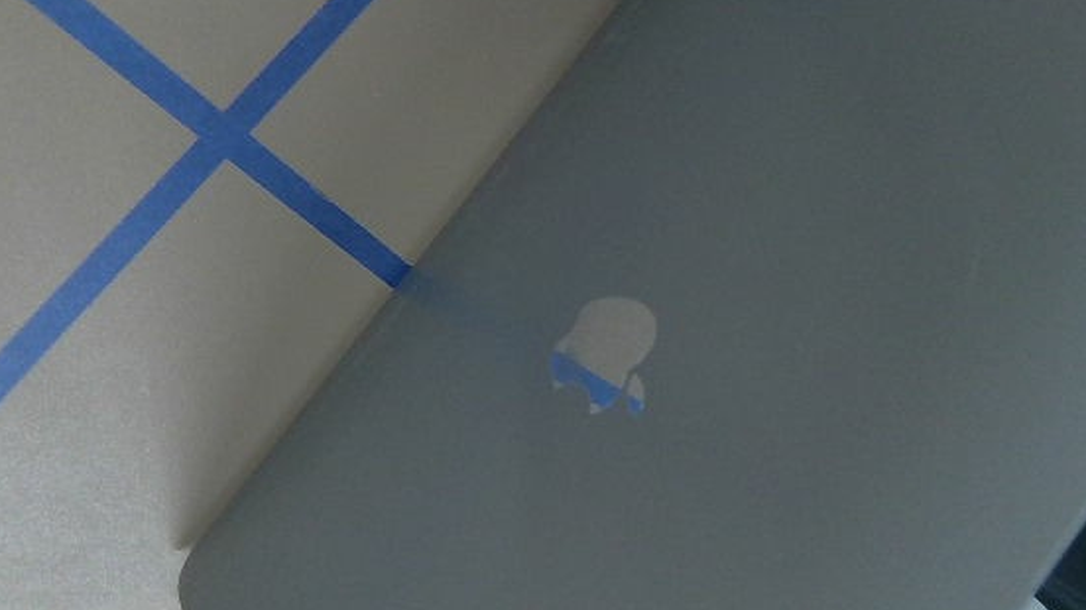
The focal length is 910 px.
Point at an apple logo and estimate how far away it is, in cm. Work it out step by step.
Position in the image: (595, 359)
Edge pixels: (592, 412), (612, 298)
Apparent size = sqrt((612 - 592)^2 + (412 - 298)^2) = 116 px
Actual size ≈ 3.2 cm
Distance from the camera = focal length * actual size / apparent size = 910 * 3.2 / 116 = 25.1 cm
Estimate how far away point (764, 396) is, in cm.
20.0
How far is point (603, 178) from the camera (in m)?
0.278
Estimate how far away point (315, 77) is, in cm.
28.0
